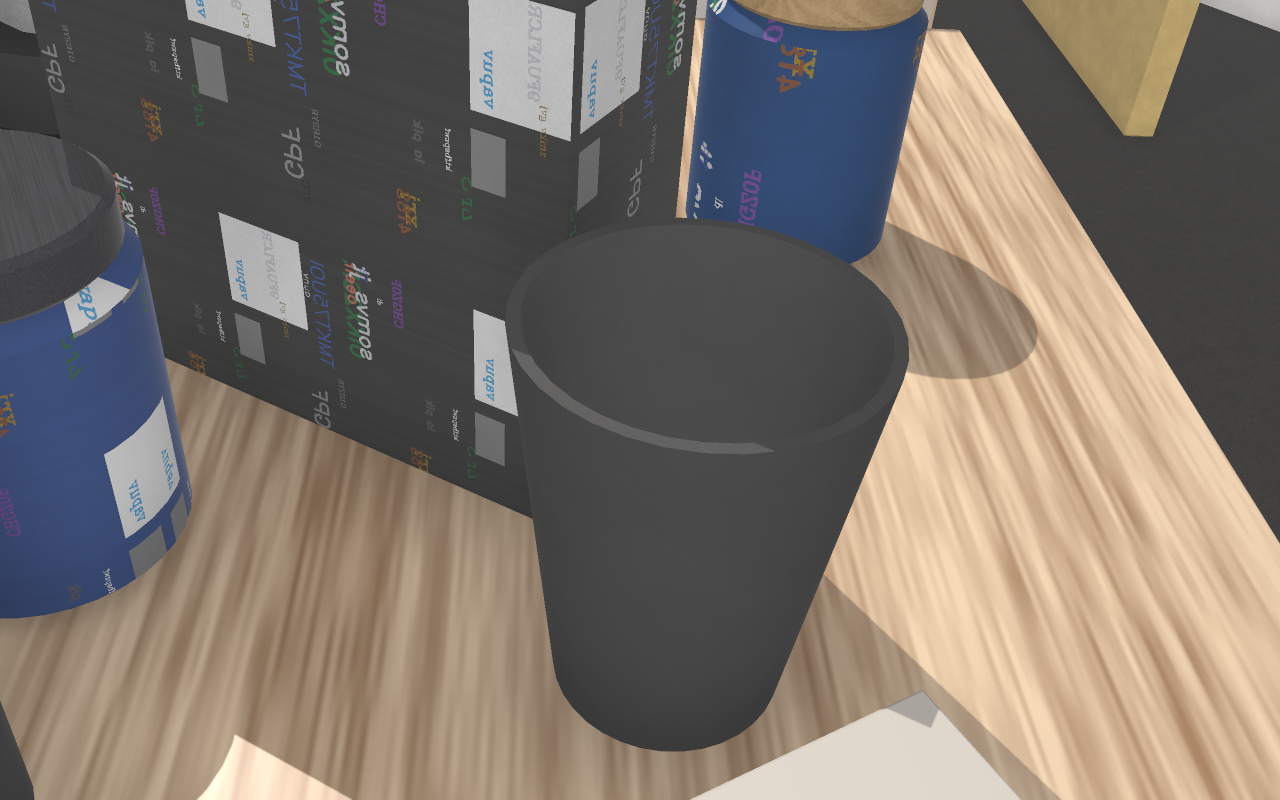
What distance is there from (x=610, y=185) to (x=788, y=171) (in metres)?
0.14

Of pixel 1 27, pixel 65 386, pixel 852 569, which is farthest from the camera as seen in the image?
pixel 1 27

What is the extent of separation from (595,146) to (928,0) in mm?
517

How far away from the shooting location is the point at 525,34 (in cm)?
27.4

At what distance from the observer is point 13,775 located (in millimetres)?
265

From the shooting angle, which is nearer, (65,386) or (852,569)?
(65,386)

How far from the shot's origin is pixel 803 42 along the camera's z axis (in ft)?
1.35

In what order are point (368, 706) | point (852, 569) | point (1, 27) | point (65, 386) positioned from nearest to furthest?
point (65, 386)
point (368, 706)
point (852, 569)
point (1, 27)

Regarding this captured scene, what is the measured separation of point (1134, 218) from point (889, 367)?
7.734 feet

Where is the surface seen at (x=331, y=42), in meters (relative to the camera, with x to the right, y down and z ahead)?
(-0.073, -0.085, 0.302)

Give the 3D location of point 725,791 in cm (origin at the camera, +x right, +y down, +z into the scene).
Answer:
(1.4, 6.6, 21.5)

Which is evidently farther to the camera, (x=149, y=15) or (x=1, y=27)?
(x=1, y=27)

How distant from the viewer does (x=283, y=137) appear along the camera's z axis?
0.33m

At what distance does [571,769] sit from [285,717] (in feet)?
0.23

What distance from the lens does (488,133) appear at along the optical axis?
294 millimetres

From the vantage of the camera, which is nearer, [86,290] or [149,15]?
[86,290]

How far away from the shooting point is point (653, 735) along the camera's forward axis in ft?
0.98

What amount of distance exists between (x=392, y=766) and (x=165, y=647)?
0.227 ft

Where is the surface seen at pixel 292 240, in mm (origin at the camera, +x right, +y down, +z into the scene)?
(-95, -44, 347)

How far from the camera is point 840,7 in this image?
406 mm

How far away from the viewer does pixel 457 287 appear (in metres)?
0.33

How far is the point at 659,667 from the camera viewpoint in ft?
0.92

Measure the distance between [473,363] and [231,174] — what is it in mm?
84
